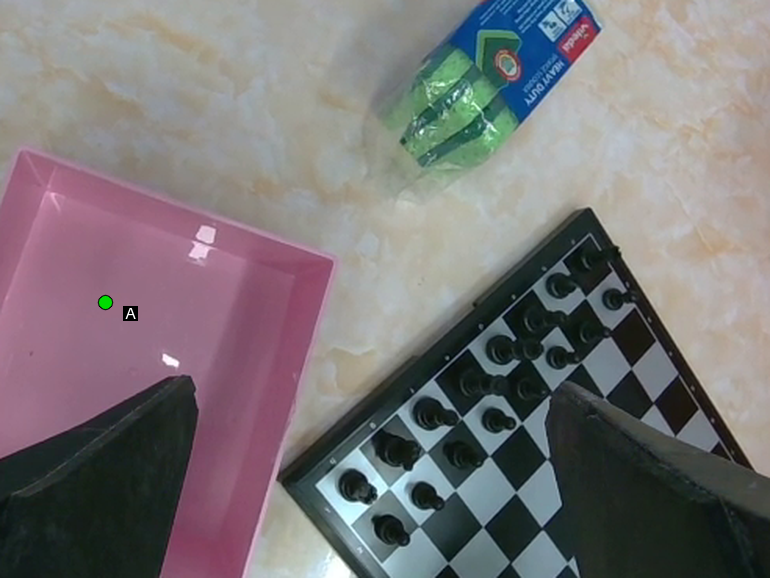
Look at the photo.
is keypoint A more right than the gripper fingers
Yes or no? No
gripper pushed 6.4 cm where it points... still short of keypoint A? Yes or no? Yes
